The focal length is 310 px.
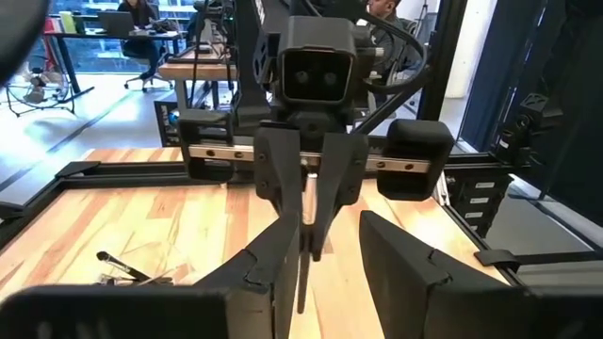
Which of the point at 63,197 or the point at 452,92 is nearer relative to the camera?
the point at 63,197

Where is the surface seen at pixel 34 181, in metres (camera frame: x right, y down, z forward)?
(-1.954, 0.064, 2.190)

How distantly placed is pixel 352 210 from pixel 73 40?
178.38 inches

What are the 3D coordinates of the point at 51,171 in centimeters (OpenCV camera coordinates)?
(-193.4, -0.5, 231.3)

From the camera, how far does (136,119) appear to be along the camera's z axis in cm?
328.8

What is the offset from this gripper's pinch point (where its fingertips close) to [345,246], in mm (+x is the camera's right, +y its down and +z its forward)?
(55, 96, 368)

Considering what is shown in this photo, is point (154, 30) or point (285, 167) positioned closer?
point (285, 167)

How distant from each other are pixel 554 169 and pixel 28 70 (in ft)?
16.533

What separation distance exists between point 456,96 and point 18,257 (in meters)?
4.019

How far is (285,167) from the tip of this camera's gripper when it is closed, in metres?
0.077

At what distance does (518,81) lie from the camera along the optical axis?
7.509ft

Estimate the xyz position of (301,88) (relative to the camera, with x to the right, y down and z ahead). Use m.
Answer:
(-0.001, -0.055, 0.201)

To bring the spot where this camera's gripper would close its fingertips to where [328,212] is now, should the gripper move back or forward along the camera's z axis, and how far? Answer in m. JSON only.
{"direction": "forward", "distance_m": 0.061}

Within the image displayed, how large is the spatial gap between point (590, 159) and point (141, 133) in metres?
3.518

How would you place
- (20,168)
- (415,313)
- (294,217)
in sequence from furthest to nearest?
(20,168) > (294,217) > (415,313)

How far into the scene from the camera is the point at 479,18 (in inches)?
124.22

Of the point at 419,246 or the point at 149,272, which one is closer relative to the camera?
the point at 419,246

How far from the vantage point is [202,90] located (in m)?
2.458

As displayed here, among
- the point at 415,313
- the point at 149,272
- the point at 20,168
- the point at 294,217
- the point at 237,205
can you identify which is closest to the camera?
the point at 415,313

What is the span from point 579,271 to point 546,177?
32.34 inches

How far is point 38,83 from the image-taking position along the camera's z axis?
10.917 feet

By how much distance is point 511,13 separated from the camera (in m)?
2.344

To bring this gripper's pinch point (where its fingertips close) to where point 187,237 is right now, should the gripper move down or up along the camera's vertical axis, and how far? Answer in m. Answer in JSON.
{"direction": "down", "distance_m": 0.085}

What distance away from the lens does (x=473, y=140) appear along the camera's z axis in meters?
2.814

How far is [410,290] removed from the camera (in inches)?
2.66

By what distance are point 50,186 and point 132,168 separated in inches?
5.54

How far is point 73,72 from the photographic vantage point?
3641 millimetres
